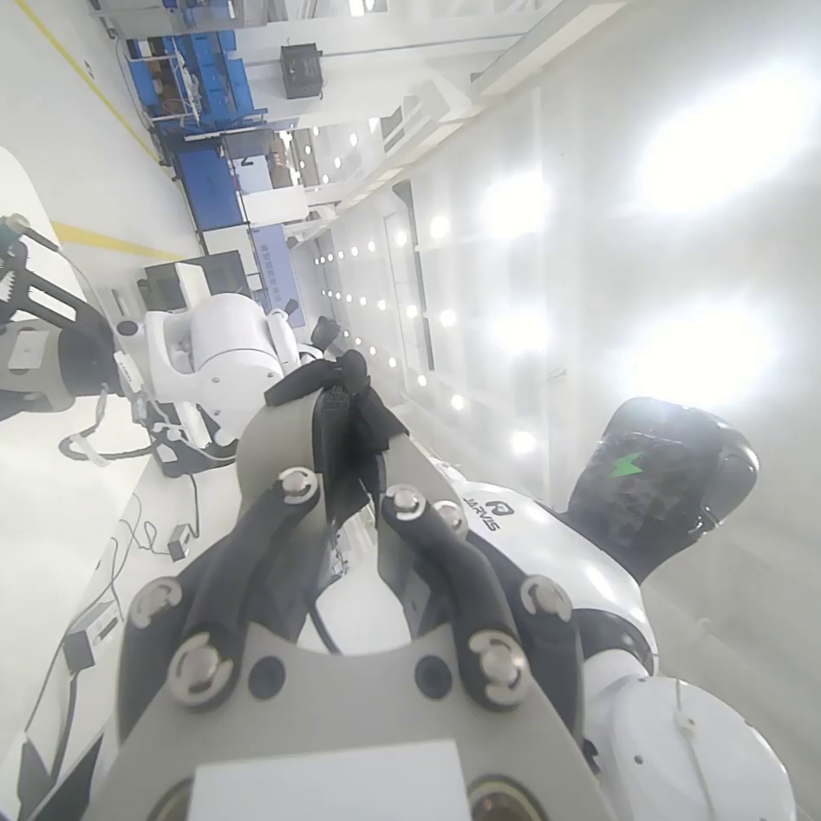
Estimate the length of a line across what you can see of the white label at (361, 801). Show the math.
Physical span ~ 3.6 cm
Opposite edges: (187, 801), (467, 801)
Apparent span = 467 - 187 = 280 px
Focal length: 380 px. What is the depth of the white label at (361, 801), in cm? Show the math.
Depth = focal length * physical span / apparent span = 380 * 3.6 / 280 = 4.9 cm
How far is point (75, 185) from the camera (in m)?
2.59
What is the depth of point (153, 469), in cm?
255.4
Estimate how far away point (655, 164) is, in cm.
330.1
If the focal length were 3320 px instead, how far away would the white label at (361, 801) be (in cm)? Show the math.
Depth = focal length * physical span / apparent span = 3320 * 3.6 / 280 = 42.7 cm
